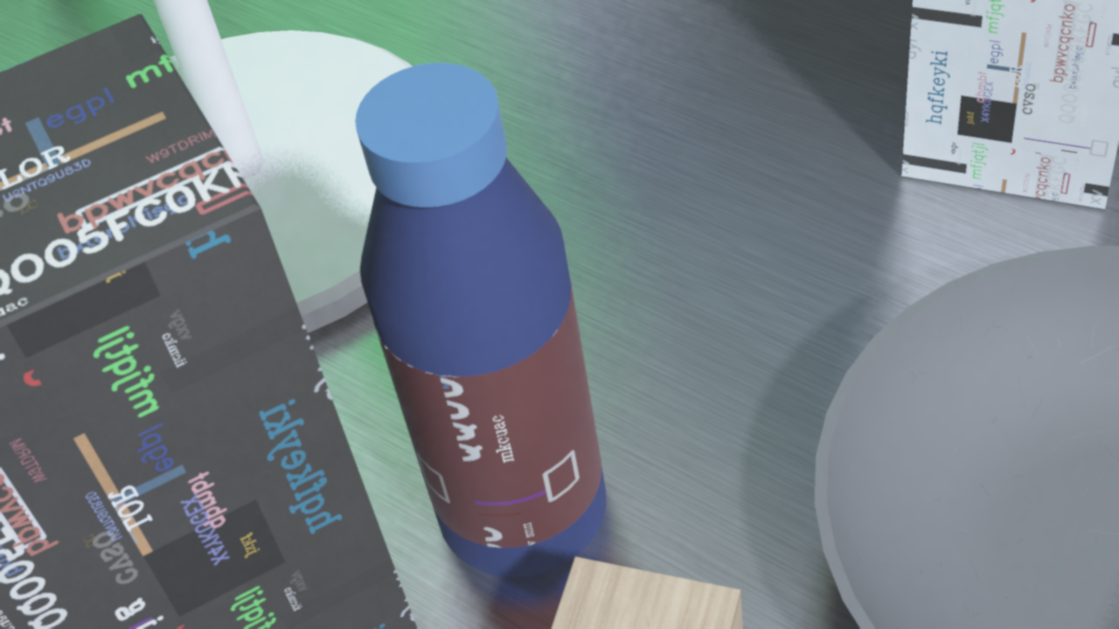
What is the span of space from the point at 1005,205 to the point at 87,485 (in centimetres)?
29.8

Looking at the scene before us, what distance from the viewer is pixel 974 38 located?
0.458m

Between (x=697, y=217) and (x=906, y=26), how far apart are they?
11.2cm

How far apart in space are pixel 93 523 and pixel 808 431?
0.206m

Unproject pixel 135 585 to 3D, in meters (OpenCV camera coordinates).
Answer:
(-0.090, 0.058, 0.345)

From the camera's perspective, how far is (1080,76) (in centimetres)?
45.5

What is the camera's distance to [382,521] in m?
0.448

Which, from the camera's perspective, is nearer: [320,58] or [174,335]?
[174,335]

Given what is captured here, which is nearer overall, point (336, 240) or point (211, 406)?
point (211, 406)

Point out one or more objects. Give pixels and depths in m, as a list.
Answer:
- bottle [477, 325]: 0.353 m

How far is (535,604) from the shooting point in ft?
1.397

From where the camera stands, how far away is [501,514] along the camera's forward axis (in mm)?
409

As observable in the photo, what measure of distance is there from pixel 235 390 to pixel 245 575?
5.9 centimetres

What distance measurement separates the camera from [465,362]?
361 millimetres

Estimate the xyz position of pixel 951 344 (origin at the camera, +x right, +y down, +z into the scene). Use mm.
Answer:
(106, 8, 437)

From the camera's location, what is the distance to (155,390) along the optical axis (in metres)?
0.310

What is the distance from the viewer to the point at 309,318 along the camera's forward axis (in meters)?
0.488

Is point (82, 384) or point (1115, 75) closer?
point (82, 384)
